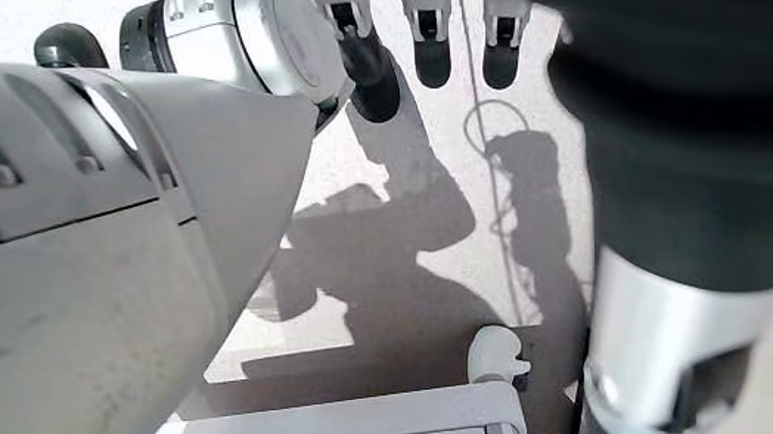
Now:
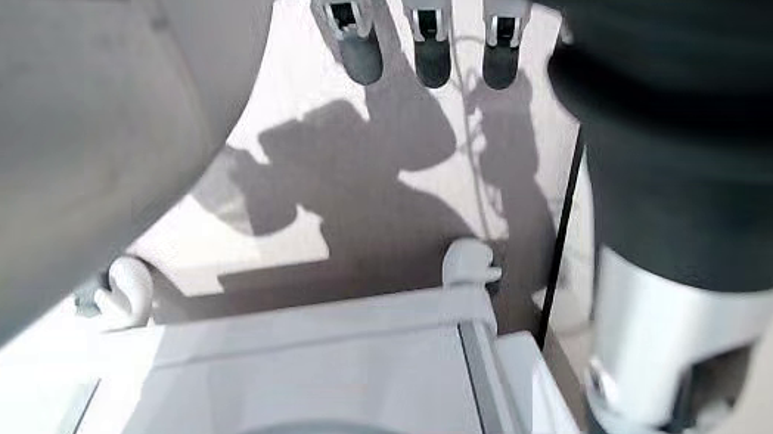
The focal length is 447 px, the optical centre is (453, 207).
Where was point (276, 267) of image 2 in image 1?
[299, 354]
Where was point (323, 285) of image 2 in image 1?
[346, 373]
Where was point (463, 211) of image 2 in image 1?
[490, 297]
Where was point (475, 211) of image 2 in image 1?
[505, 296]
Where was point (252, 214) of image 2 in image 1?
[280, 300]
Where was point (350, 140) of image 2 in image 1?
[371, 224]
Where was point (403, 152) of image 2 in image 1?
[427, 235]
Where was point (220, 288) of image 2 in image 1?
[243, 375]
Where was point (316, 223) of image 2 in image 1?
[338, 307]
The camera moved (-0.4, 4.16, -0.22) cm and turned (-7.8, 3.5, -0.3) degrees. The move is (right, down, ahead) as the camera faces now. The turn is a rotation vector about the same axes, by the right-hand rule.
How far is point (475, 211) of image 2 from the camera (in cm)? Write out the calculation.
Same point in image 1: (505, 296)
Lens distortion: small
With the camera's turn undone = (505, 296) rotated by (7.8, -3.5, 0.3) degrees = (476, 234)
Disparity in y = 234 - 211 = 23 px
Pixels from centre = 234 - 207 = 27 px
Depth = (focal length · move down - pixels from centre · move ahead) / disparity = (447 · 4.16 - 27 · (-0.22)) / 23 = (1859.52 - (-5.94)) / 23 = 1865.46 / 23 = 81.1 cm
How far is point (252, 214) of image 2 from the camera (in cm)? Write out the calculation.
Same point in image 1: (280, 300)
Lens distortion: small
With the camera's turn undone = (280, 300) rotated by (7.8, -3.5, 0.3) degrees = (251, 238)
Disparity in y = 238 - 214 = 24 px
Pixels from centre = 238 - 207 = 31 px
Depth = (focal length · move down - pixels from centre · move ahead) / disparity = (447 · 4.16 - 31 · (-0.22)) / 24 = (1859.52 - (-6.82)) / 24 = 1866.34 / 24 = 77.8 cm
